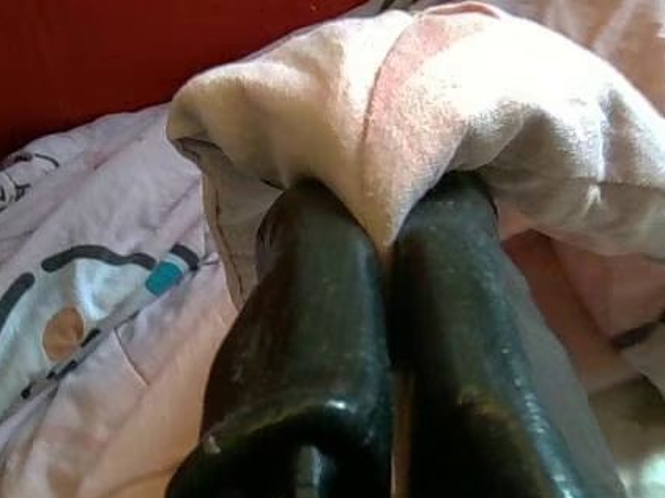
How far from the camera would you say pixel x=260, y=139 is? Report lengths in mm. Just the number.
Answer: 85
How far away does pixel x=249, y=43 sit from the point where this was shot? Report lengths in mm. Just the number.
Answer: 574
Tell me how far into the scene pixel x=65, y=87 sits, measured from the camera. Report lengths in mm. Just the number.
Answer: 467
Along the viewing direction, how far away is pixel x=618, y=415? Report lengths in mm. Just the number.
Answer: 355
Where along the depth axis is pixel x=640, y=358, counting from the camera? Report lengths in mm. Just the number.
Answer: 334
the depth at pixel x=27, y=167? Report lengths in mm. Just the number.
Answer: 450
